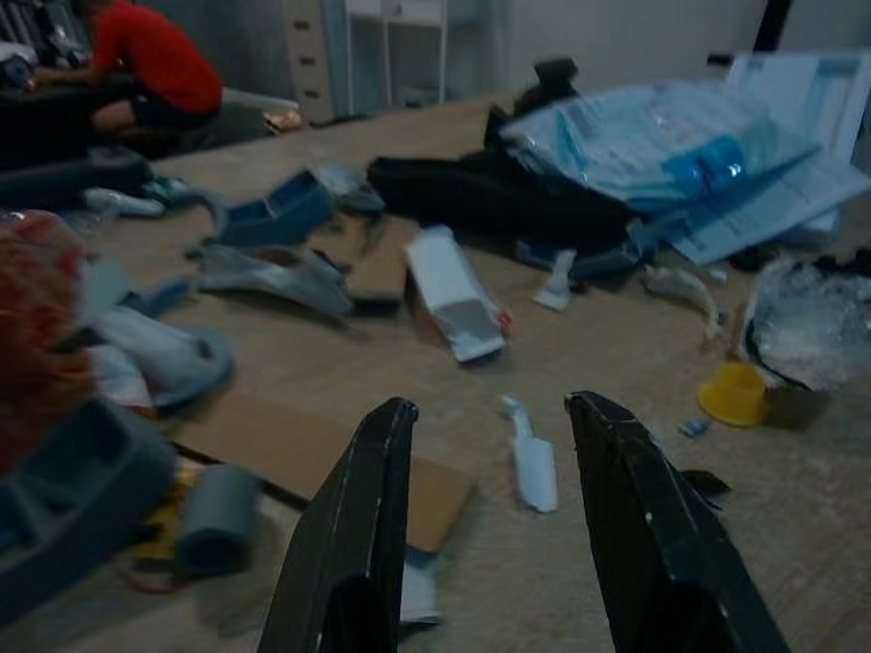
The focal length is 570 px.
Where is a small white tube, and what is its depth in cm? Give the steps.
Position in the image: (530, 471)
Edge pixels: (514, 456), (552, 449)
Apparent size = sqrt((552 - 514)^2 + (456 - 449)^2) = 39 px
True size: about 1.9 cm
Distance = focal length * true size / apparent size = 570 * 1.9 / 39 = 27.8 cm
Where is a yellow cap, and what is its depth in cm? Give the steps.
Position in the image: (732, 393)
Edge pixels: (716, 419), (761, 374)
Apparent size = sqrt((761 - 716)^2 + (419 - 374)^2) = 64 px
True size: about 3.2 cm
Distance = focal length * true size / apparent size = 570 * 3.2 / 64 = 28.5 cm
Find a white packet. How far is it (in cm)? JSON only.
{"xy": [455, 293], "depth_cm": 33.7}
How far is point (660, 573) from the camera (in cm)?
6.8
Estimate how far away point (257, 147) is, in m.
0.641
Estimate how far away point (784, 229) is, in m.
0.399
